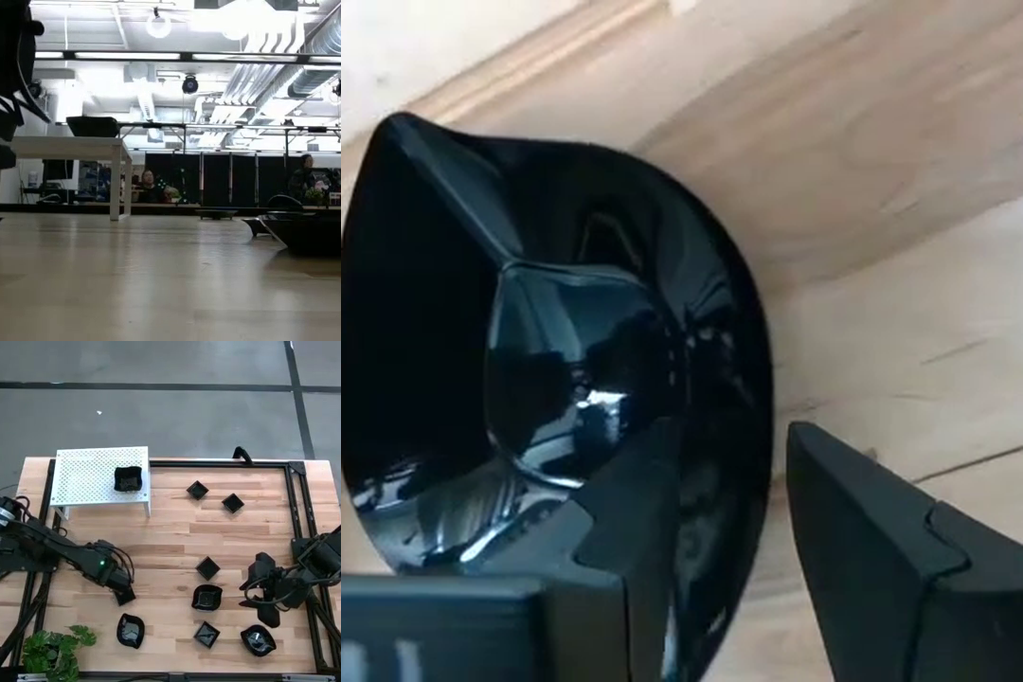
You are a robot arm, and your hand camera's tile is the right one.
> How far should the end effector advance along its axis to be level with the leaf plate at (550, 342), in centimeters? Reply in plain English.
Only counting the approach direction, the leaf plate at (550, 342) is forward of the fingertip plane by 1.5 cm.
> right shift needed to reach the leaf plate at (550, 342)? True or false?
false
